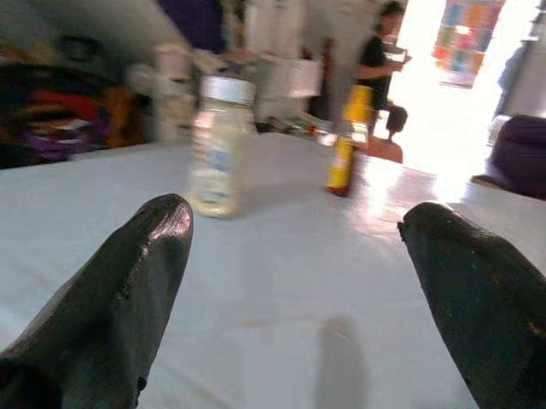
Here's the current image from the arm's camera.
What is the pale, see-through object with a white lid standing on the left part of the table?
It is a jar or wide-mouthed bottle with pale contents.
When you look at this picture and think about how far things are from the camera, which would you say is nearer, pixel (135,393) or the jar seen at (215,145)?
The closer one is pixel (135,393).
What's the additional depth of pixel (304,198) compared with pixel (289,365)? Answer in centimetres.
About 28.1 centimeters further away.
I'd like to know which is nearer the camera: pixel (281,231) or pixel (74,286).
Pixel (74,286) sits closer.
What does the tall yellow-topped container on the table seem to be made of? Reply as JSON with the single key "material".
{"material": "plastic"}
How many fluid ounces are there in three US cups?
24 fluid ounces
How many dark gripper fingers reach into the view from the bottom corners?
Two
